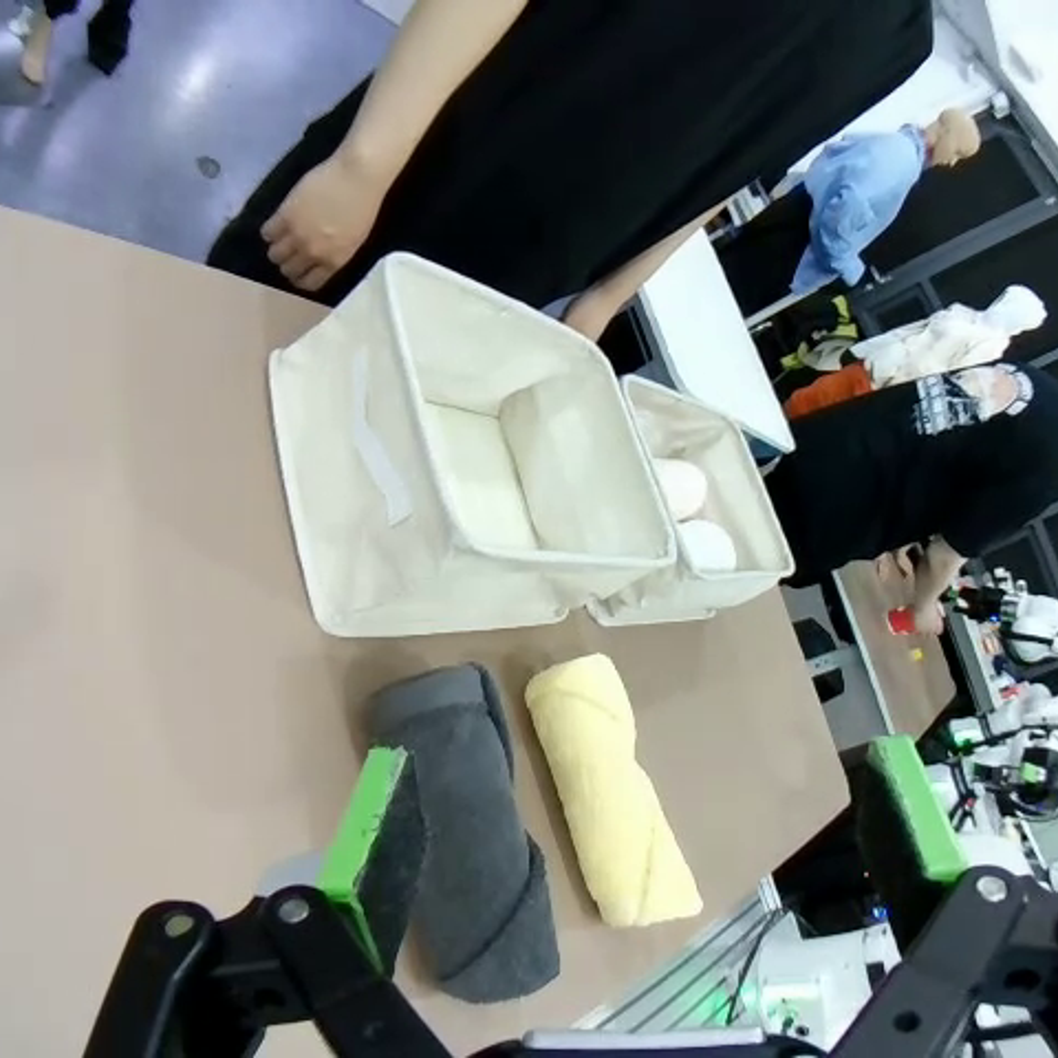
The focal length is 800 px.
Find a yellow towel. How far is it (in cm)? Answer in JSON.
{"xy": [640, 880], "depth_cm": 56.3}
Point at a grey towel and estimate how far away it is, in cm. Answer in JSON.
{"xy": [483, 920], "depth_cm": 41.7}
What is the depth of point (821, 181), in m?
2.365
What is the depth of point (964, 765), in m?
2.045
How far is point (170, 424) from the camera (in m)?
0.437
